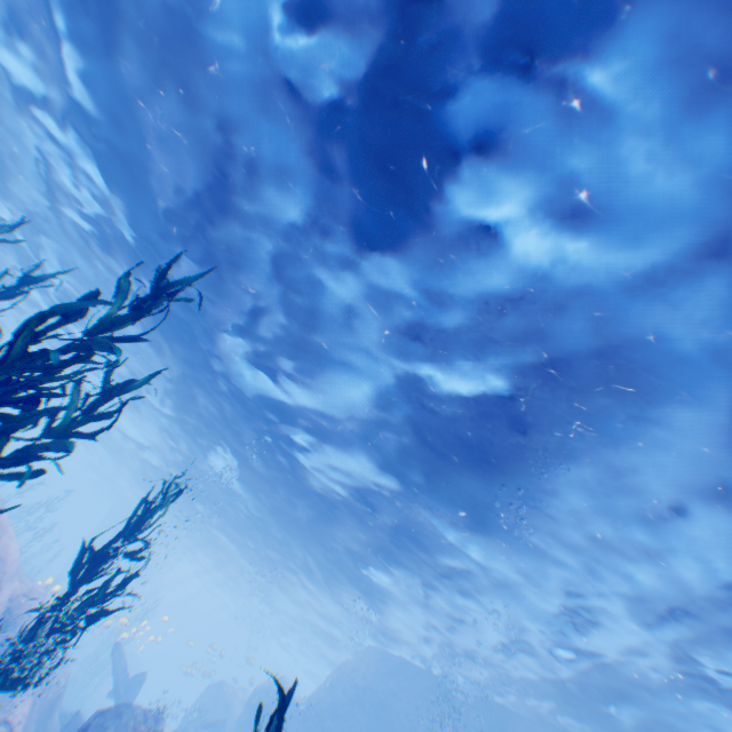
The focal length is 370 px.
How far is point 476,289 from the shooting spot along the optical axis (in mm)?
7289

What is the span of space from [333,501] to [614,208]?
14.3 m

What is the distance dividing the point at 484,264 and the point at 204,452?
65.1 ft

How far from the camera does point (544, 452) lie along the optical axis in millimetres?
8578

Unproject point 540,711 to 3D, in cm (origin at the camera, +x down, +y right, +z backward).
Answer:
(1575, 794, -1666)

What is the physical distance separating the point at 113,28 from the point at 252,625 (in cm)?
6181

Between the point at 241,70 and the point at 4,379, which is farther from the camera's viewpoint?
the point at 241,70

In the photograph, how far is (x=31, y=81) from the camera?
11023mm

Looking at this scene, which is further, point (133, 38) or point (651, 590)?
point (651, 590)

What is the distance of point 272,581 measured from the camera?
3016cm

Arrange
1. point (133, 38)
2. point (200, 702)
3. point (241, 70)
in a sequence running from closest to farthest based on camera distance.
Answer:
point (241, 70) < point (133, 38) < point (200, 702)

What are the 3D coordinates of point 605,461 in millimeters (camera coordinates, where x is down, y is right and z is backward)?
(2056, 5158, -7879)

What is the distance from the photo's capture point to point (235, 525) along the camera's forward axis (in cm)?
2672

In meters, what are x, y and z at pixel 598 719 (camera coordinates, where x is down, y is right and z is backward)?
(13.77, 9.05, -14.23)

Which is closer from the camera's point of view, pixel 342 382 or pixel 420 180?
pixel 420 180

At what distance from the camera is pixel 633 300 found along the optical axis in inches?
236

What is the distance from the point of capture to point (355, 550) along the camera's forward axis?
1766cm

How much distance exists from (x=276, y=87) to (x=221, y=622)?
9019cm

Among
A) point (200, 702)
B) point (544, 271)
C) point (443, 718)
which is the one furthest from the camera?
point (200, 702)

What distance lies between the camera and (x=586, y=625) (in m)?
11.4

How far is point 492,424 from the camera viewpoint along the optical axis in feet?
29.4

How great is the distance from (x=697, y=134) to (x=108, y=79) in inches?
495

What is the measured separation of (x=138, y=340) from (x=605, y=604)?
13.3 m
